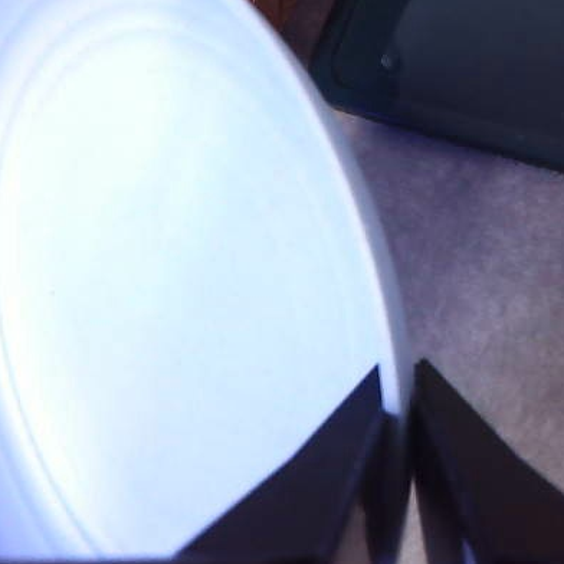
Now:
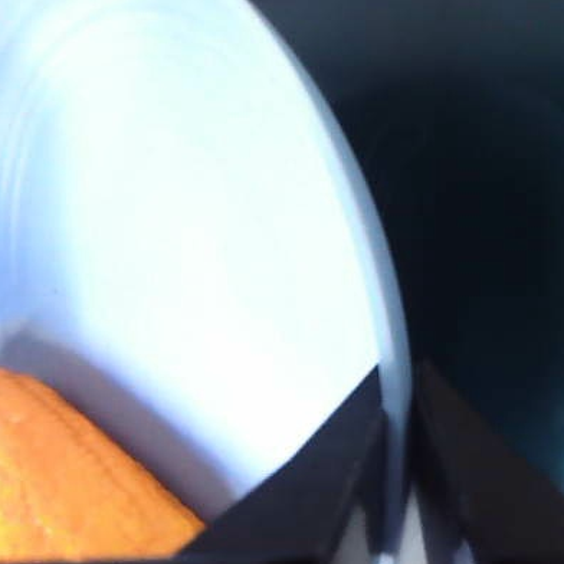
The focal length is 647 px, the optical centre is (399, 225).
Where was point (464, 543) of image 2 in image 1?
on the gripper
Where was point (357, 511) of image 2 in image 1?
on the gripper
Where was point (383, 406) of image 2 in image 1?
on the gripper
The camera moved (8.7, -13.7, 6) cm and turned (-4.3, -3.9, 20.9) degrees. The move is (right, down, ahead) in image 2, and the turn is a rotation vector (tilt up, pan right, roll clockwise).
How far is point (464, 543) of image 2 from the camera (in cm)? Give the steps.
In image 1: it moves with the camera, so can't triangulate
Depth ≈ 7.2 cm
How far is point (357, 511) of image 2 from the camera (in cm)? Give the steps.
In image 1: it moves with the camera, so can't triangulate
Depth ≈ 7.8 cm
